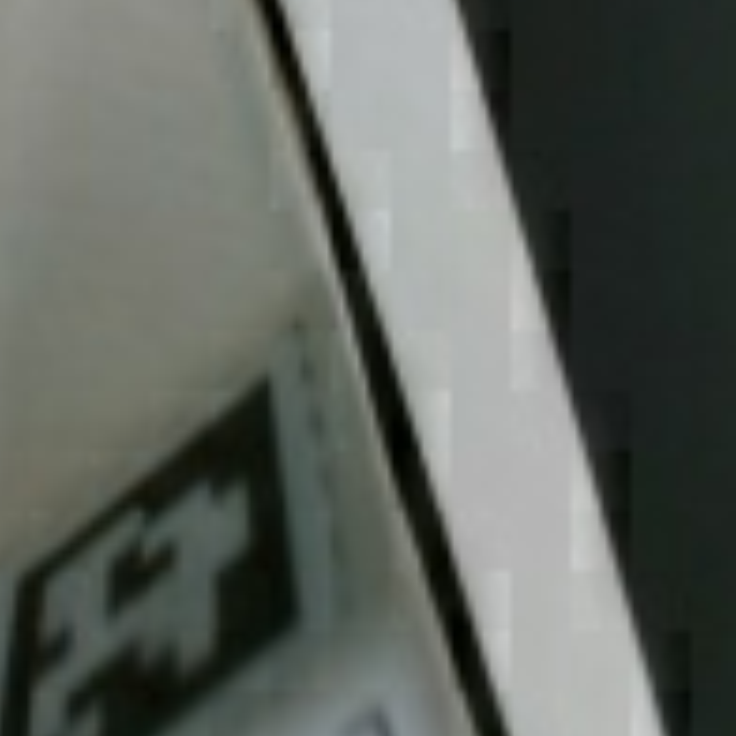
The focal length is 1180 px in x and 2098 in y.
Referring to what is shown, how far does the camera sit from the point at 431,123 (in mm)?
158

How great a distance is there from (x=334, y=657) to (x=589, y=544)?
0.12 metres

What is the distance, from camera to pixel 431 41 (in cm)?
15.6

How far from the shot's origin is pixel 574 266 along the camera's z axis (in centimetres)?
20.0

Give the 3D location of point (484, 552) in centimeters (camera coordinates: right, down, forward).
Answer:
(1.6, 1.4, 17.3)

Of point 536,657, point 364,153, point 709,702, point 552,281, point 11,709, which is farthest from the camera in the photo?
point 709,702

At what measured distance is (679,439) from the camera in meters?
0.21

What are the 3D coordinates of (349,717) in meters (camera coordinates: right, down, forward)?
(-0.001, 0.010, 0.063)

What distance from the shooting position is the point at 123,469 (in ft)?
0.29

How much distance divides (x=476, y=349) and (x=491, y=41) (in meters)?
0.04

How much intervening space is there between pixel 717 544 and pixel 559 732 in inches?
1.95

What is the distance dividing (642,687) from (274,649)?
0.13 metres

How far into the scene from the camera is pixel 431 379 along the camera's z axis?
166 millimetres

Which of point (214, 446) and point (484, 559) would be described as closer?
point (214, 446)

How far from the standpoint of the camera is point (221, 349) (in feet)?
0.29

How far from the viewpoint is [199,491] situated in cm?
8.1

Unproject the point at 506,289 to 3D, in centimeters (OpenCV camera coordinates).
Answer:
(1.9, -0.6, 16.5)

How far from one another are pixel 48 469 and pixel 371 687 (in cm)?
3.6

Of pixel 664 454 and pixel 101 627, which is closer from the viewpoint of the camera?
pixel 101 627

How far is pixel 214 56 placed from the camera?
85 millimetres

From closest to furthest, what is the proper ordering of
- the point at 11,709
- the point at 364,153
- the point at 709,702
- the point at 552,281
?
the point at 11,709
the point at 364,153
the point at 552,281
the point at 709,702

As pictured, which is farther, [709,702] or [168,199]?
[709,702]

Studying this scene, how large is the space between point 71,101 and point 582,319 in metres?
0.13
